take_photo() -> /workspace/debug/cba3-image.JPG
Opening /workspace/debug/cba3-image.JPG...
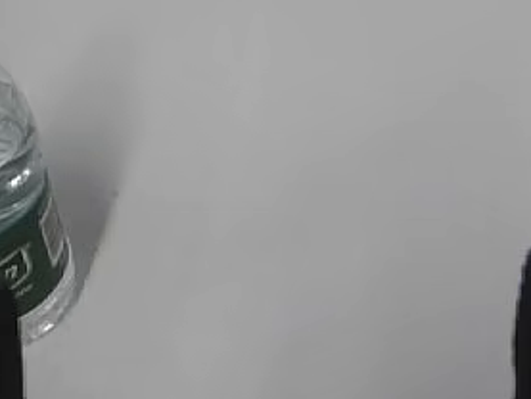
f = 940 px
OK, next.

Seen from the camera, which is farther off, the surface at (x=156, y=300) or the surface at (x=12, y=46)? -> surface at (x=12, y=46)
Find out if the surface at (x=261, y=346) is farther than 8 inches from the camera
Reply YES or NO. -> YES.
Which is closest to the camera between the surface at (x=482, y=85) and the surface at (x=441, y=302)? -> surface at (x=441, y=302)
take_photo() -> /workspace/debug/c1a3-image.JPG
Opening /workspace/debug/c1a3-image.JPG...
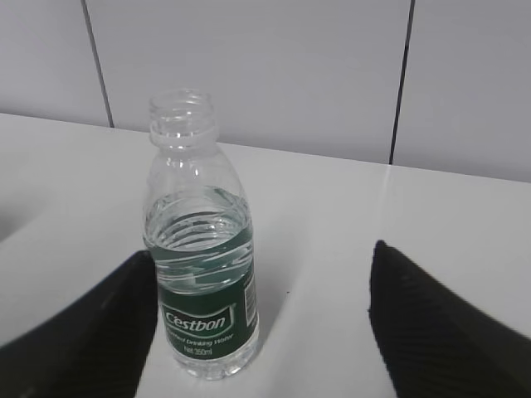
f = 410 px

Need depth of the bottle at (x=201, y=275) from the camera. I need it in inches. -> 8.3
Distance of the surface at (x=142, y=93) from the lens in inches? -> 21.8
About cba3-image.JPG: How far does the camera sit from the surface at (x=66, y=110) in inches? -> 18.9
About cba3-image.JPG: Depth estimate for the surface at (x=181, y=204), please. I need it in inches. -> 17.4
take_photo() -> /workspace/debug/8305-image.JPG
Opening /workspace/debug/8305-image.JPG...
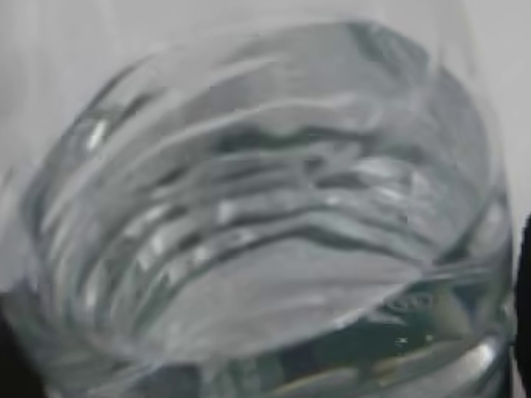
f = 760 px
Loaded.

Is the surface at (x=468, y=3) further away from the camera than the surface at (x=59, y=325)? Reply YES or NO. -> YES.
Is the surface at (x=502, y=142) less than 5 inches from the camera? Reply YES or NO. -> NO.
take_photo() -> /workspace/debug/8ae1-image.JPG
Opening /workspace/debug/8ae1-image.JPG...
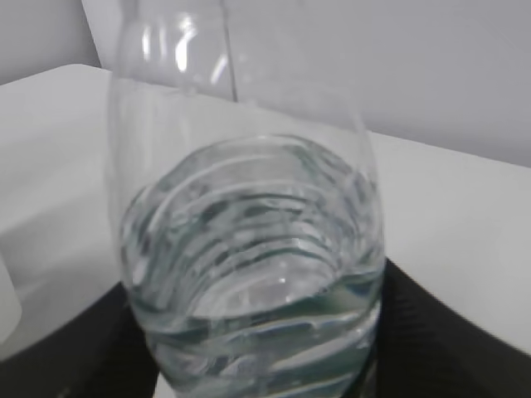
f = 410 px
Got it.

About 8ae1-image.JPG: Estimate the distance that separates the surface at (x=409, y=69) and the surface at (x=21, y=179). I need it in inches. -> 14.6
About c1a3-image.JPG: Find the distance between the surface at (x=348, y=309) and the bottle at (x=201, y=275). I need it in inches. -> 5.4
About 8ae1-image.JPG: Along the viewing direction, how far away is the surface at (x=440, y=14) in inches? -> 12.5
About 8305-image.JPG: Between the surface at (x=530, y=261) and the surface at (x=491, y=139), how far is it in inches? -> 5.7
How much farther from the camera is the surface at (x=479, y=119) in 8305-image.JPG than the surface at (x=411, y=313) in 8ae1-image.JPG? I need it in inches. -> 7.0
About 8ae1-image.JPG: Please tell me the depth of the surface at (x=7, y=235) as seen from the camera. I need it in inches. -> 12.4
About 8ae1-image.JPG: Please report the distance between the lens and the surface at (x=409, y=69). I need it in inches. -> 14.0
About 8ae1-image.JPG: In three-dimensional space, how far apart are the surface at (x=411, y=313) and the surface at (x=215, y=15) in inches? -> 17.1
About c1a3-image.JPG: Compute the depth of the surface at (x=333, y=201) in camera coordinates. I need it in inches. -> 16.5
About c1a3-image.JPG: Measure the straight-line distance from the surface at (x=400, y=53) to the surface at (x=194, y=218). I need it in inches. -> 12.4
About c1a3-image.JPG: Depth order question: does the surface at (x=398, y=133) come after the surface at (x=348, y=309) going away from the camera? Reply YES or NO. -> YES.
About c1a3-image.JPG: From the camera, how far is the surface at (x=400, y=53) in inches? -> 16.6
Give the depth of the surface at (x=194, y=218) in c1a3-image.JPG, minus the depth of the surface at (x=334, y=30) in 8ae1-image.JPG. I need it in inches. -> -6.9
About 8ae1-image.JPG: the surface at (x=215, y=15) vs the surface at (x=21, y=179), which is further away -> surface at (x=215, y=15)
